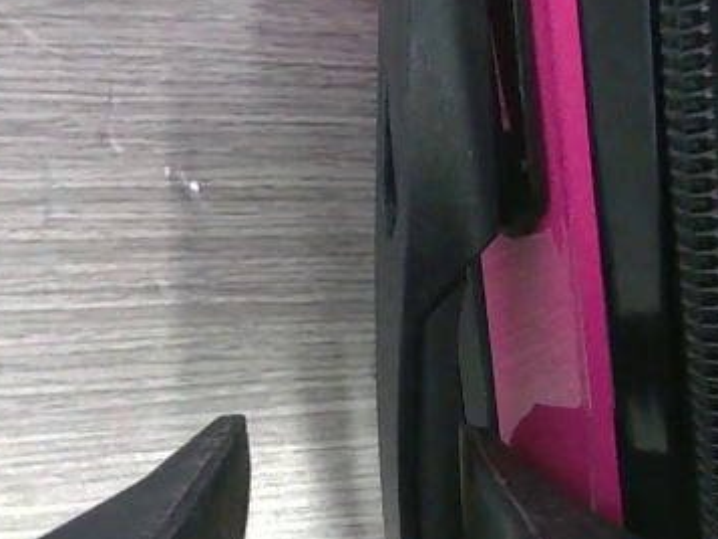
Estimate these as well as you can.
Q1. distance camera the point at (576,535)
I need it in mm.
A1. Approx. 88 millimeters

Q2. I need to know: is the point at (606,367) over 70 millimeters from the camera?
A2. Yes

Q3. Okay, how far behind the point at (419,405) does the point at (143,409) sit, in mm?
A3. Approx. 58 millimeters

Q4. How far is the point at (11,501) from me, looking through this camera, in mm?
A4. Approx. 178 millimeters

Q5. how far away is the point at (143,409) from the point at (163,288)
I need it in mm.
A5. Approx. 29 millimeters

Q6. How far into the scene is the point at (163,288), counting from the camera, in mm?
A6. Approx. 179 millimeters

